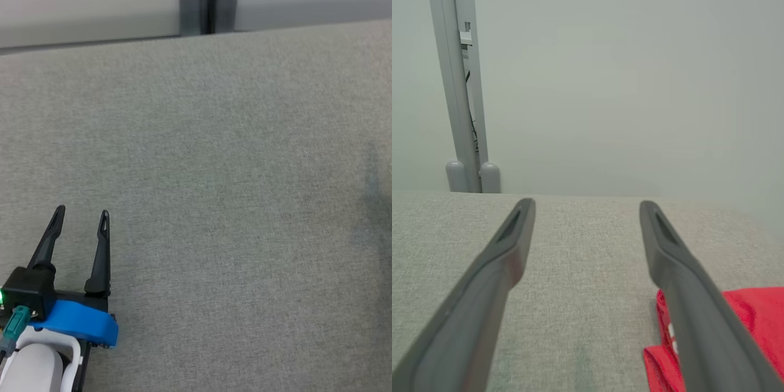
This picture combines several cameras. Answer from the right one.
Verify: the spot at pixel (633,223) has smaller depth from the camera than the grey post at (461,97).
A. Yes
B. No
A. Yes
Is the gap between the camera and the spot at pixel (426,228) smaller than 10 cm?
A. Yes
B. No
B. No
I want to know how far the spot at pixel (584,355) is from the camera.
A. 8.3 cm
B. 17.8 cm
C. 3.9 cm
B. 17.8 cm
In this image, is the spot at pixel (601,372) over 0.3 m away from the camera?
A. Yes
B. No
B. No
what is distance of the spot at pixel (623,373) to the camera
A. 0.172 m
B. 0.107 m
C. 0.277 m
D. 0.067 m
A. 0.172 m
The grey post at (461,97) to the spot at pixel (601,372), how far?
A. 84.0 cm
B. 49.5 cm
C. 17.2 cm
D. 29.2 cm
B. 49.5 cm
